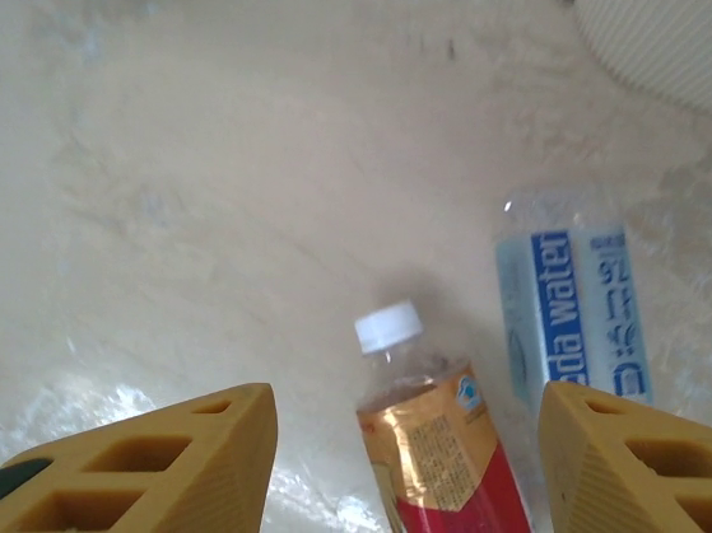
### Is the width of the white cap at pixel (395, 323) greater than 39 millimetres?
no

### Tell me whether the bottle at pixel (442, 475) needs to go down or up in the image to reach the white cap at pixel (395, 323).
up

